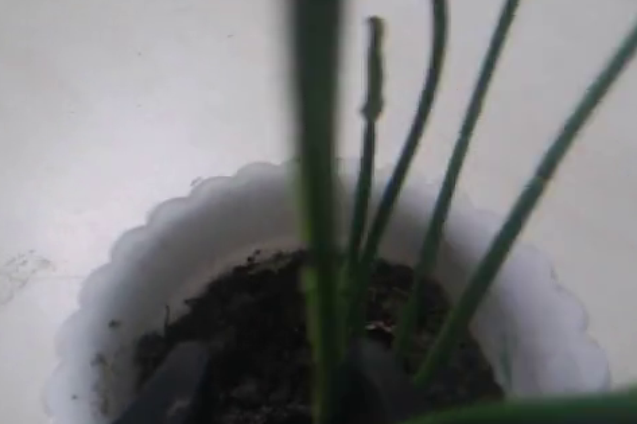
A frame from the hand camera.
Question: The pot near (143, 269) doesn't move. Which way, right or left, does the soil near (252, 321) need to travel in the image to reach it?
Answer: left

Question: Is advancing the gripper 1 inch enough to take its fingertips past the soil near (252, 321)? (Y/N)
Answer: N

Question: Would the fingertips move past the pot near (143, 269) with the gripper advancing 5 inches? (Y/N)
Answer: Y

